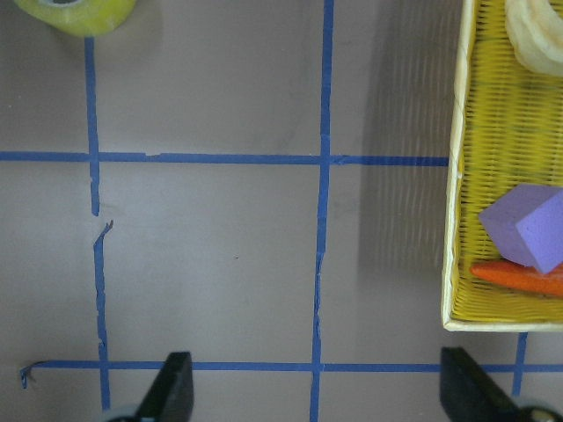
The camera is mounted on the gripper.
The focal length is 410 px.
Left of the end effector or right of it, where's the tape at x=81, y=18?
Left
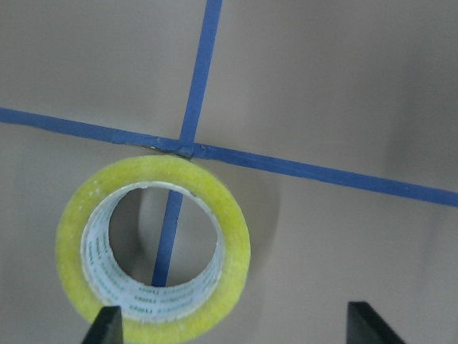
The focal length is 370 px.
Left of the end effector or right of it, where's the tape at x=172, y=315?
Left
